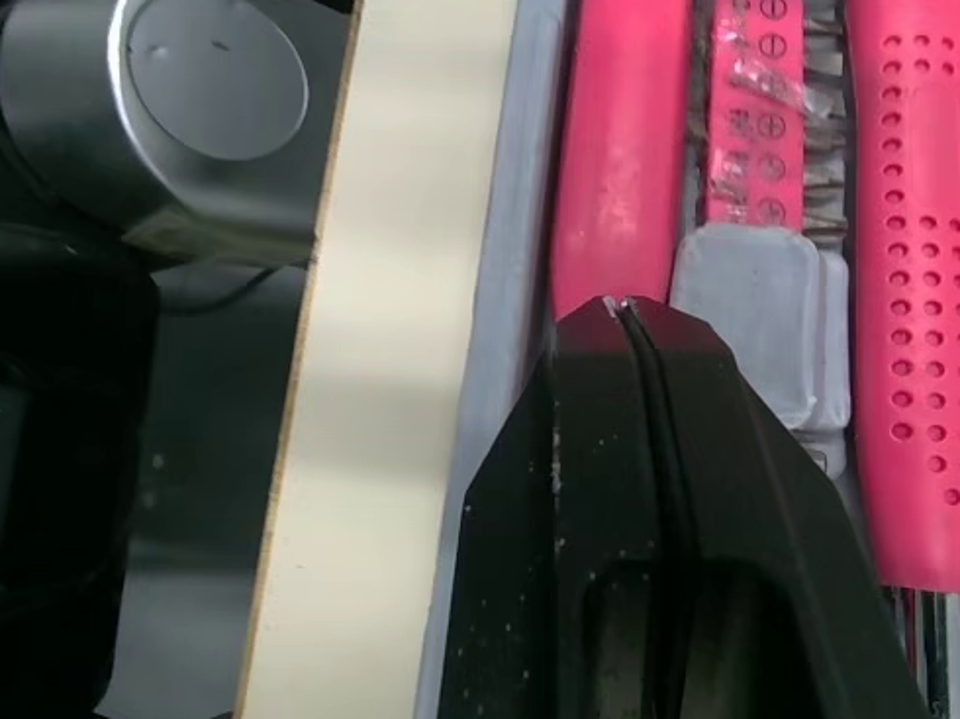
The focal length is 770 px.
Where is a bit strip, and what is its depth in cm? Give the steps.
Pixel: (751, 108)
Edges: (708, 105), (804, 107)
Span in pixels = sqrt((804 - 708)**2 + (107 - 105)**2) = 96 px
Real span ~ 1.6 cm
Distance = focal length * real span / span in pixels = 770 * 1.6 / 96 = 12.8 cm
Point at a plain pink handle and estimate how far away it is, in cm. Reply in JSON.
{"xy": [618, 118], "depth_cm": 12.3}
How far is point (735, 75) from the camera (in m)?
0.125
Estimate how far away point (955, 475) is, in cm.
10.4
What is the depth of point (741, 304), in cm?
11.1
